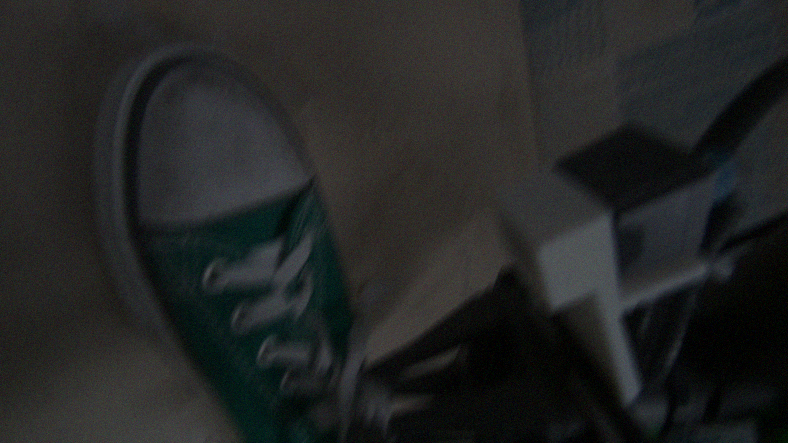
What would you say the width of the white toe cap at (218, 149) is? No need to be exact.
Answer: 51 millimeters
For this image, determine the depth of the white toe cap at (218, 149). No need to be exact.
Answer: 107 millimeters
